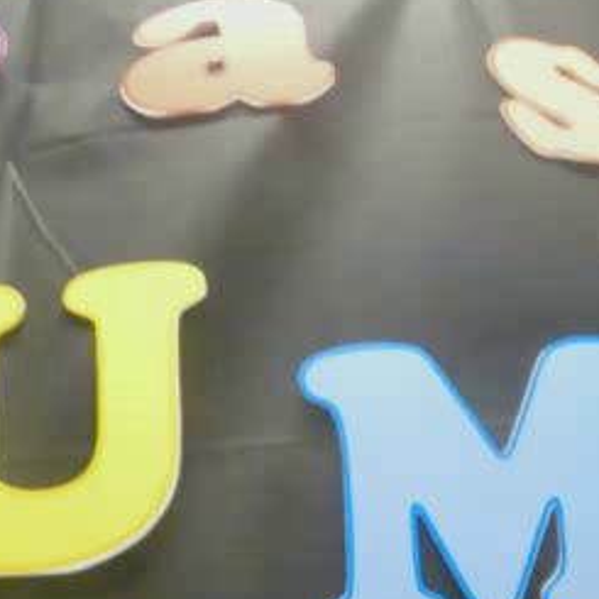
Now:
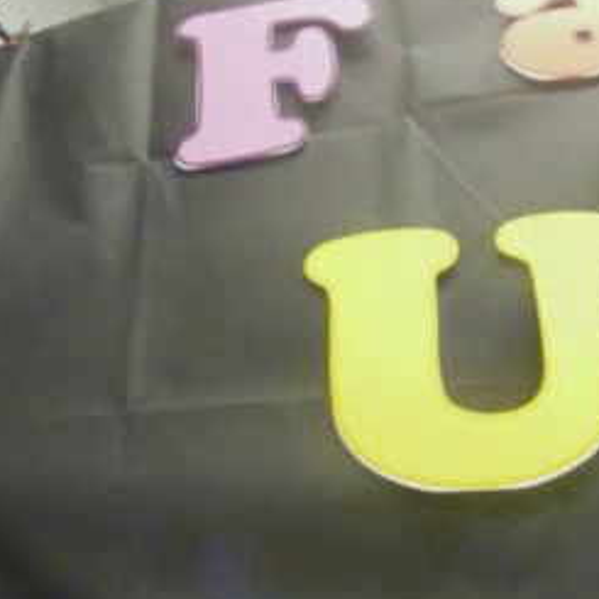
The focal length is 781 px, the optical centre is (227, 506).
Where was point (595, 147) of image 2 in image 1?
[201, 190]
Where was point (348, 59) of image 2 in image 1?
out of view
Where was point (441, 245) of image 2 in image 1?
[6, 303]
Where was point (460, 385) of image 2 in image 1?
[12, 457]
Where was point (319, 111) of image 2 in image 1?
out of view
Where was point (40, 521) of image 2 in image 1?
out of view
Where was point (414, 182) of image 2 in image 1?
out of view
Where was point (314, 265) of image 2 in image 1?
out of view
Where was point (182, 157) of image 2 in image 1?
out of view
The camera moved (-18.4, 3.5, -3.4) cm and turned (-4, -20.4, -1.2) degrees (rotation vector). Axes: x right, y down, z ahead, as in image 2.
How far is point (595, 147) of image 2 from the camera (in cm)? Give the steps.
Match in image 1: (201, 190)
Lens distortion: too large to triangulate
Estimated depth ≈ 77.0 cm
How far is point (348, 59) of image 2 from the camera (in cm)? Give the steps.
Match in image 1: out of view, so can't triangulate
Estimated depth ≈ 94.0 cm
